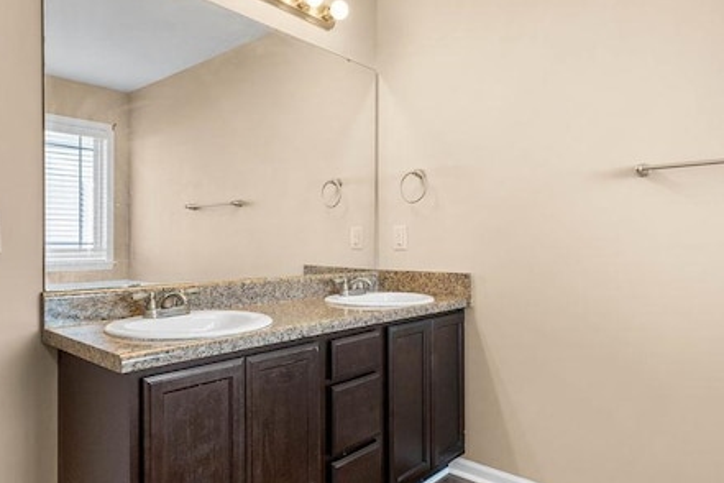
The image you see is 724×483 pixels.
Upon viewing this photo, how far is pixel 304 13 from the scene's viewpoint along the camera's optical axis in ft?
7.30

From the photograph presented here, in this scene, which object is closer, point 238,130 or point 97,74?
point 97,74

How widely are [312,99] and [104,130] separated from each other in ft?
3.20

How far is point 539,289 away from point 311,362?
1014 millimetres

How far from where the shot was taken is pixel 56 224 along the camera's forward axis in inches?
59.5

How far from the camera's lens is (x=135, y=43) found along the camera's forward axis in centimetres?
173

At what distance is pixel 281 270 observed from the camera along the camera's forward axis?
2.20 metres

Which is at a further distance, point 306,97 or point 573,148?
point 306,97

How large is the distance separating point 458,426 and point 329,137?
1.47 meters

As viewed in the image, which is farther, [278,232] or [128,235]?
[278,232]

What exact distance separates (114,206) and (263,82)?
32.5 inches

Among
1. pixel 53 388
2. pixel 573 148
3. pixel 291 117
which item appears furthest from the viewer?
pixel 291 117

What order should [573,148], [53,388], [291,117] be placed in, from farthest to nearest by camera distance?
[291,117], [573,148], [53,388]

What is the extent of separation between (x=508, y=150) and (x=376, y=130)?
2.38 feet

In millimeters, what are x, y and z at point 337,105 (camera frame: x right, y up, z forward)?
(-117, 650, 2436)

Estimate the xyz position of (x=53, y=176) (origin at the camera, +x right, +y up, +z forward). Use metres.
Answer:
(-0.91, 0.19, 1.50)

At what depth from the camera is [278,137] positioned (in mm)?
2233

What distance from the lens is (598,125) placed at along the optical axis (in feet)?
6.16

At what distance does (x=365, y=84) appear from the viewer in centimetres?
255

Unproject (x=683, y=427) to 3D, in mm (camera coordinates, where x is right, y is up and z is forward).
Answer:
(1106, -641, 1687)

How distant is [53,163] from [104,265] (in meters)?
0.34

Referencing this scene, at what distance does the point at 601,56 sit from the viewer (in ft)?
6.16

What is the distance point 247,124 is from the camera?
6.89ft
